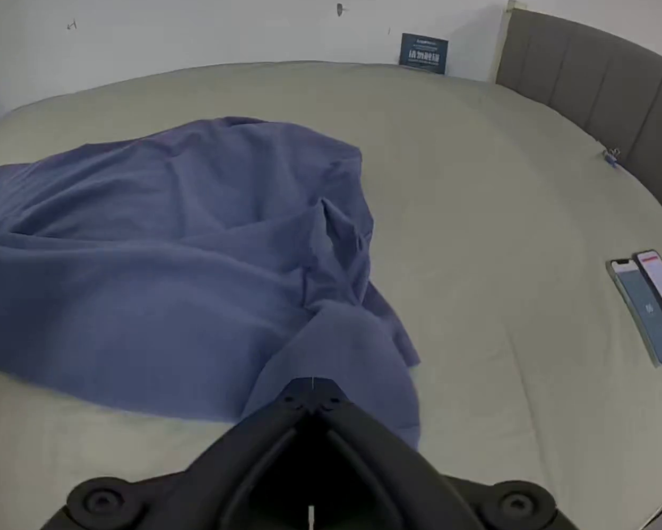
When the surface at (x=271, y=3) and the surface at (x=145, y=237) are compared by distance to the camera, the closer is the surface at (x=145, y=237).
When the surface at (x=229, y=83) and the surface at (x=418, y=183) are compared by distance to the camera, the closer is the surface at (x=418, y=183).
When the surface at (x=574, y=201) and the surface at (x=535, y=281) are compared by distance to the camera, the closer is the surface at (x=535, y=281).
The surface at (x=533, y=204) has a depth from the camera of 0.32m.
The surface at (x=533, y=204) and the surface at (x=418, y=183) sit about 0.15m from each other.
